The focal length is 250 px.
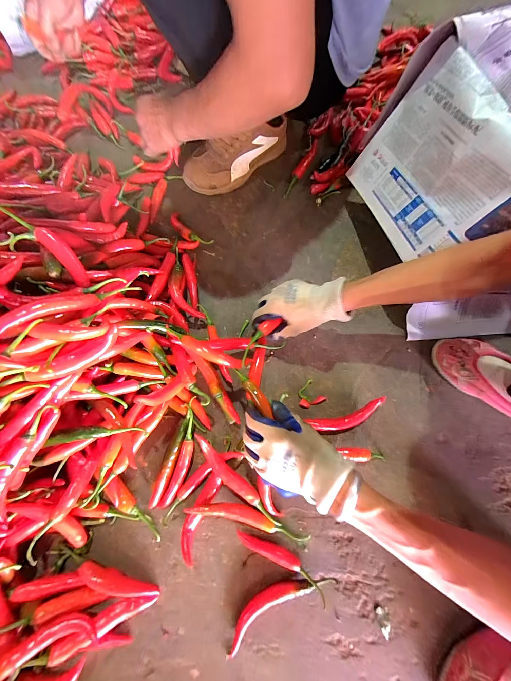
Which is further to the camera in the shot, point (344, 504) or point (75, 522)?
point (75, 522)

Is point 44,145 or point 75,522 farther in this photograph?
point 44,145

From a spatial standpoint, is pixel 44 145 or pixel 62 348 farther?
pixel 44 145

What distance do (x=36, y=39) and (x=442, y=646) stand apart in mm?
1217

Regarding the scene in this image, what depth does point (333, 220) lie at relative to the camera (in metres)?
0.528

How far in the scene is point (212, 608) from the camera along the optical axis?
1.105 ft

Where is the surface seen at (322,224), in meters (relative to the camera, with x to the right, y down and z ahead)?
(0.141, -0.246, 0.525)

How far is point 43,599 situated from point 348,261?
0.693 meters

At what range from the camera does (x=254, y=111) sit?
0.333m

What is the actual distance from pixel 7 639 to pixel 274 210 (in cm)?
74.5

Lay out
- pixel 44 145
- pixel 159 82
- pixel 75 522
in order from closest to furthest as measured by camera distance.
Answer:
pixel 75 522, pixel 44 145, pixel 159 82

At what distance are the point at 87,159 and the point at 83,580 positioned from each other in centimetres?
77.3

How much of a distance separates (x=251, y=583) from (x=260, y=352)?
0.327 m

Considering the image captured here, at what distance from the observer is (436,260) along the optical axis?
316 millimetres

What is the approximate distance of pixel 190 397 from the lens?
397 mm

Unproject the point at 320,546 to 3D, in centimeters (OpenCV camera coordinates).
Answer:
(9.4, 29.6, 35.9)

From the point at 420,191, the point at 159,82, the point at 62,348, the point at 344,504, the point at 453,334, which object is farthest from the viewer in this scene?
the point at 159,82

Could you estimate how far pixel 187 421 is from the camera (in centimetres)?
39.2

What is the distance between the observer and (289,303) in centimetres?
36.5

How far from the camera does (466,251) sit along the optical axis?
0.981 feet

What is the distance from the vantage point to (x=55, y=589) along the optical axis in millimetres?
318

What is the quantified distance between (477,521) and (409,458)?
0.124 m

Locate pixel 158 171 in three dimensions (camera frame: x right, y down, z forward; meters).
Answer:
(-0.209, -0.366, 0.537)
